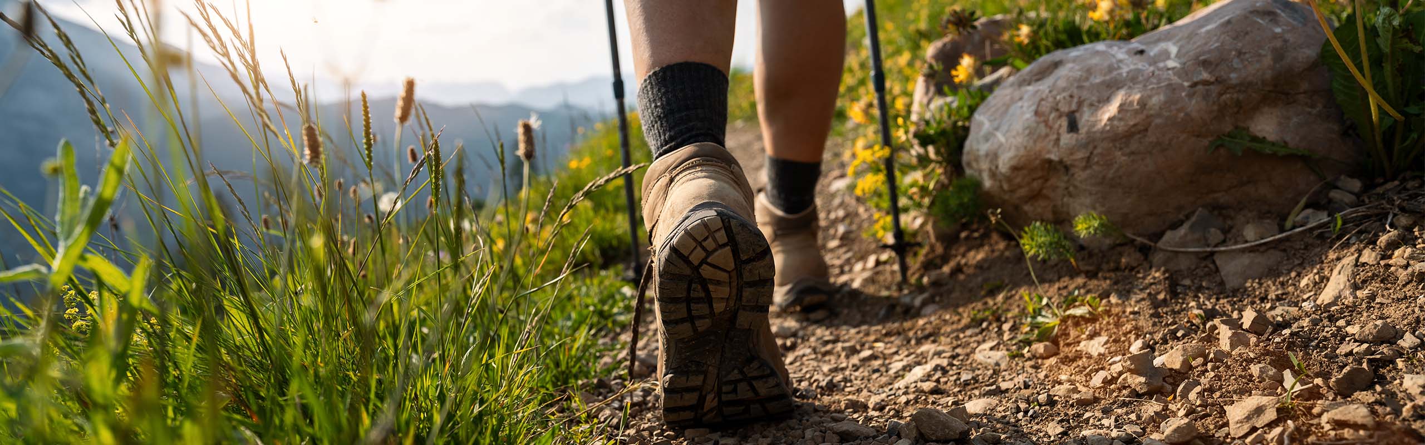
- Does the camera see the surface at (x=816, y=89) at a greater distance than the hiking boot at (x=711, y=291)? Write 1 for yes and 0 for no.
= 1
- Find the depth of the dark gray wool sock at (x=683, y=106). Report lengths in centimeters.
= 89.6
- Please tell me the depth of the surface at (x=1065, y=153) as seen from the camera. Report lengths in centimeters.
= 120.5
